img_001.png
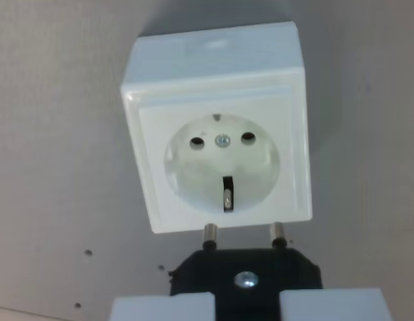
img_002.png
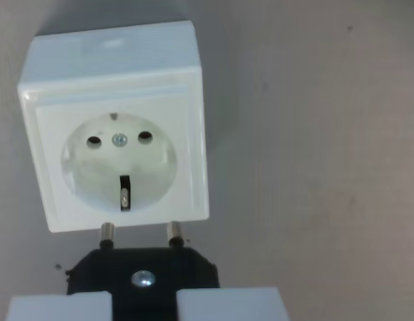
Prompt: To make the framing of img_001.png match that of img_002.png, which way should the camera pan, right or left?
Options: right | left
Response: right

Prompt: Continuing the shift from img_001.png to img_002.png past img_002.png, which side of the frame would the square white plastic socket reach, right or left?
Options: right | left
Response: left

